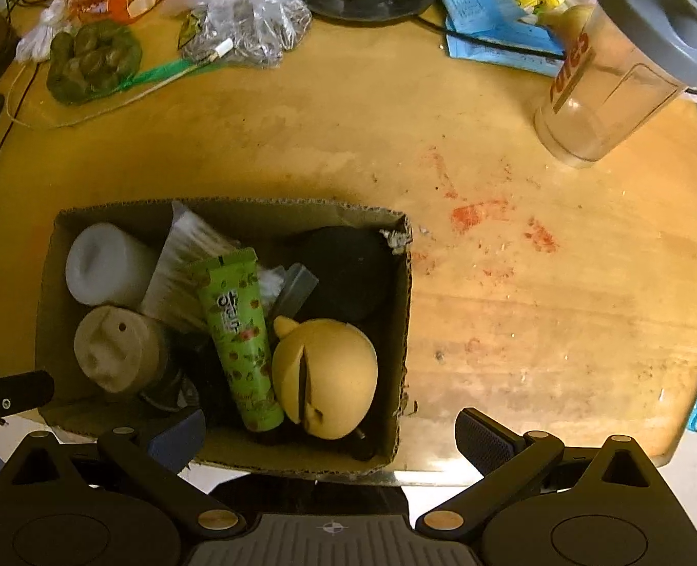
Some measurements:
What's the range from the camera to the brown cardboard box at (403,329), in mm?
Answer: 190
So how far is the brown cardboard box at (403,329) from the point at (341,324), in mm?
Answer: 32
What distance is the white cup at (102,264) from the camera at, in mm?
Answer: 210
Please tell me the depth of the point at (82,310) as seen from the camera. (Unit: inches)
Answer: 9.0
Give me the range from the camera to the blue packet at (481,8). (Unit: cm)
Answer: 29.0
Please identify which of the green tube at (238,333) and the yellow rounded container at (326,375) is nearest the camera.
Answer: yellow rounded container
